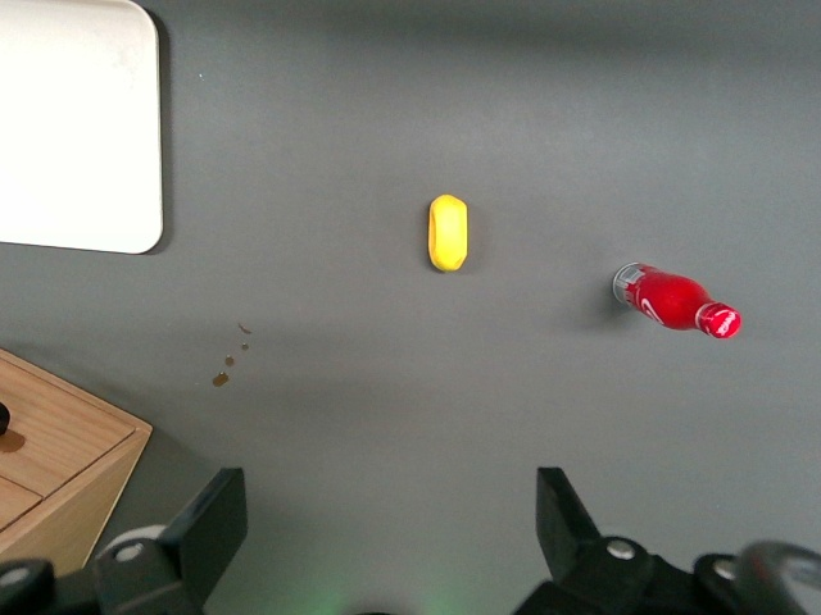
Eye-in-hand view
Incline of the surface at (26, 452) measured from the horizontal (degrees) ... 83
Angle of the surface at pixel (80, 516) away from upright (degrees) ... 5
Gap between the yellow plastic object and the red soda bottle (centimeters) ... 18
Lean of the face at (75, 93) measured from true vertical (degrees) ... 90
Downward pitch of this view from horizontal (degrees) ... 78
